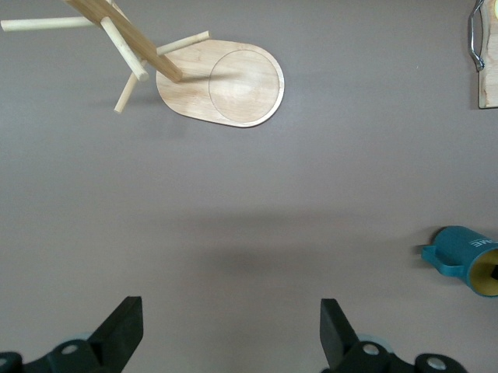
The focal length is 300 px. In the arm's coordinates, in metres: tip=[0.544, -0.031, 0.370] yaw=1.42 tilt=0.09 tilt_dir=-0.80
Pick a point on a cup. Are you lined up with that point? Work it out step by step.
Cup: pixel (461, 252)
Going straight down, the gripper lands at: (257, 190)
Error right in the image ~ 0.310 m
Error up in the image ~ -0.085 m
Image right, in the arm's axes = (cos(yaw), sin(yaw)) = (cos(1.42), sin(1.42)) = (0.150, 0.989)
Image up, in the arm's axes = (-sin(yaw), cos(yaw)) = (-0.989, 0.150)
Move = error right * image right + error up * image up = 0.310 * (0.150, 0.989) + (-0.085) * (-0.989, 0.150) = (0.131, 0.294) m
Target = tip + move = (0.544, -0.031) + (0.131, 0.294) = (0.675, 0.263) m
Length of the move = sqrt(0.131**2 + 0.294**2) = 0.322 m
Lined up (within 0.02 m)? 0.322 >= 0.02, so no
